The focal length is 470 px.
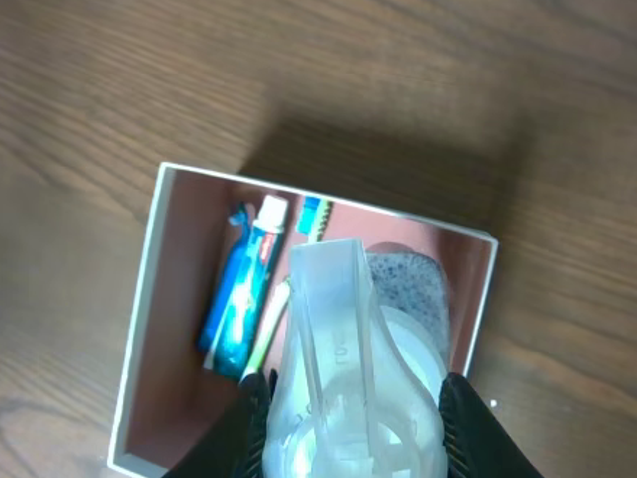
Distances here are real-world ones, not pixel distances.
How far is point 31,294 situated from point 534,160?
42.3cm

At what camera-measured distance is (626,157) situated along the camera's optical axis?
0.283m

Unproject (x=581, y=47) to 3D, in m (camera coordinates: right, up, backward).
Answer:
(0.169, 0.124, -0.287)

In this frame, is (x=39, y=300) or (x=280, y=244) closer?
(x=280, y=244)

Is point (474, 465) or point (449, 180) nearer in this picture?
point (474, 465)

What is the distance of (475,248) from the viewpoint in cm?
28.7

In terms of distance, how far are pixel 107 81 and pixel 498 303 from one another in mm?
347

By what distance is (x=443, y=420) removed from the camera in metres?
0.079

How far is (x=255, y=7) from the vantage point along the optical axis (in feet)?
1.153

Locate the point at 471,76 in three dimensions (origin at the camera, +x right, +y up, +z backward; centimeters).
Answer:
(10.4, 11.0, -30.9)

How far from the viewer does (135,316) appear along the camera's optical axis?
0.286 meters

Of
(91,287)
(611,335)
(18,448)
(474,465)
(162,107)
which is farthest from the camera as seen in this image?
(18,448)

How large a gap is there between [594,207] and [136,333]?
29.7 cm

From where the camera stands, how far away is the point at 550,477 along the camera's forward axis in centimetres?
30.6

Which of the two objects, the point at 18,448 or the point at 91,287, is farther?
the point at 18,448

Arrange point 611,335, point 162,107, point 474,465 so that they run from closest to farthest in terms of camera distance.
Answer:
point 474,465 → point 611,335 → point 162,107

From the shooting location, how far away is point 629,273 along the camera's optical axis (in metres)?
0.286

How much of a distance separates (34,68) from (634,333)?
503 millimetres

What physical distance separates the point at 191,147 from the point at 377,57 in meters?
0.156

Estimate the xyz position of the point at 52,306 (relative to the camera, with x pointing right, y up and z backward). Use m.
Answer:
(-0.226, -0.058, -0.420)

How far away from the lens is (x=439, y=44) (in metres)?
0.314

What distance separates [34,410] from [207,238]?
249 mm

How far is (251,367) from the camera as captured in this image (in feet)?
1.157
